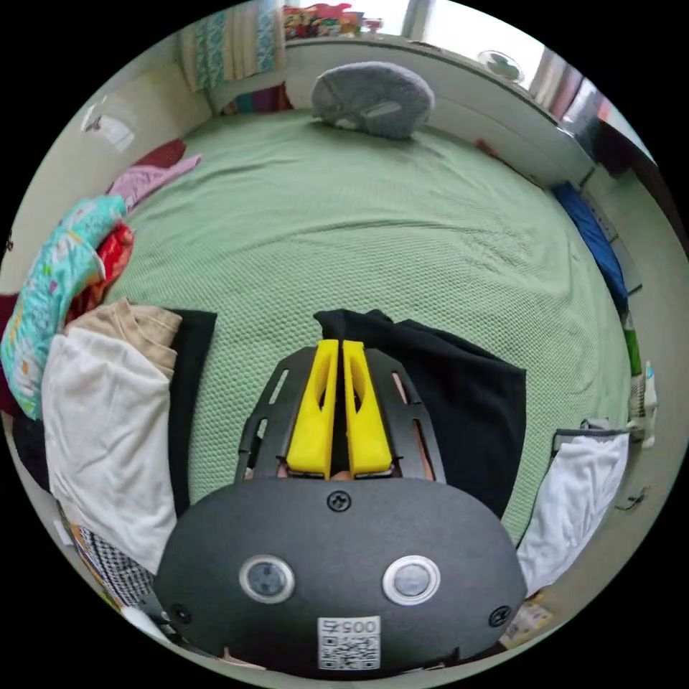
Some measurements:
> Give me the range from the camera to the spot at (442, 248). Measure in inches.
11.0 inches
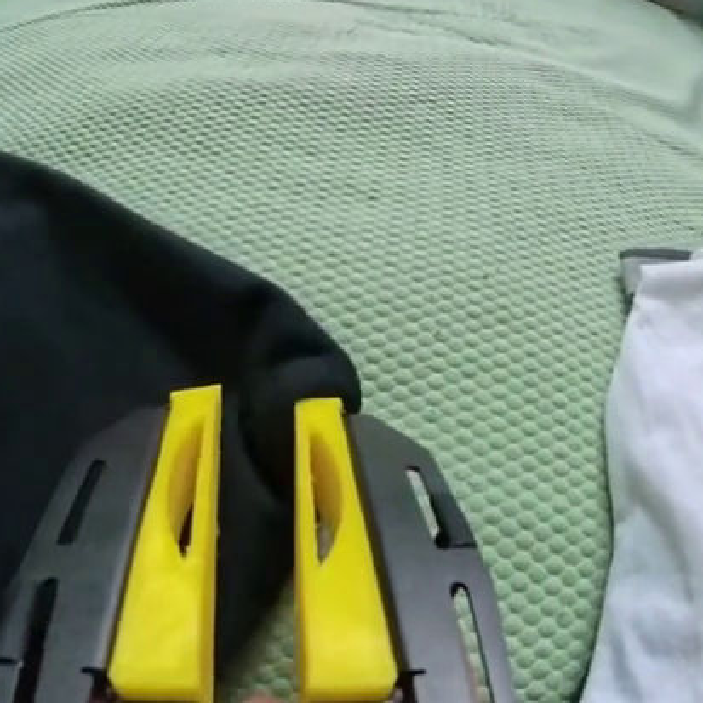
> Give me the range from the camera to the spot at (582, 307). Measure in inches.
8.6 inches
